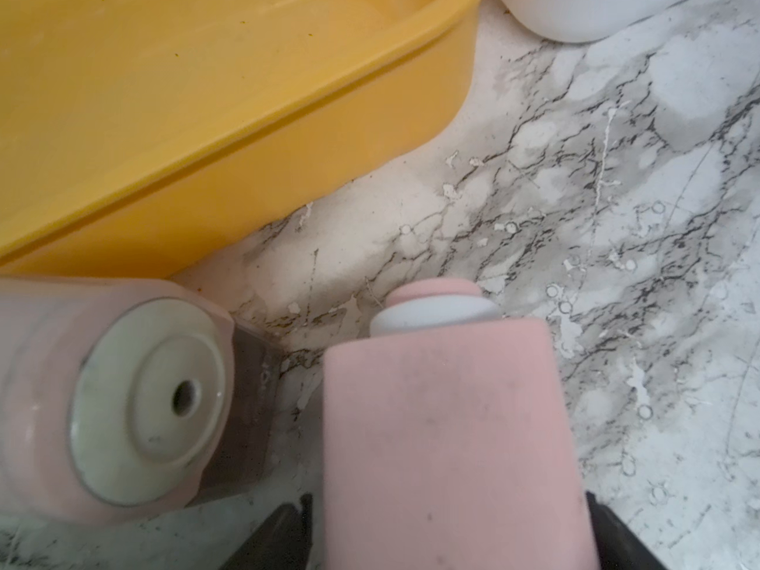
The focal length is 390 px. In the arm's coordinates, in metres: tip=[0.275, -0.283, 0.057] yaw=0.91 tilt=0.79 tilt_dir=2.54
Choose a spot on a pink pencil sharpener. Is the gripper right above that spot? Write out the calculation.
Pink pencil sharpener: pixel (443, 429)
Spot straight below the gripper: (434, 521)
Error right in the image ≈ 0.003 m
Error up in the image ≈ 0.020 m
Image right, in the arm's axes = (cos(yaw), sin(yaw)) = (cos(0.91), sin(0.91)) = (0.614, 0.790)
Image up, in the arm's axes = (-sin(yaw), cos(yaw)) = (-0.790, 0.614)
Move = error right * image right + error up * image up = 0.003 * (0.614, 0.790) + 0.020 * (-0.790, 0.614) = (-0.014, 0.015) m
New position = tip + move = (0.275, -0.283) + (-0.014, 0.015) = (0.261, -0.268) m
Distance to move = sqrt((-0.014)^2 + 0.015^2) = 0.021 m
Lined up (within 0.02 m)? 0.021 >= 0.02, so no
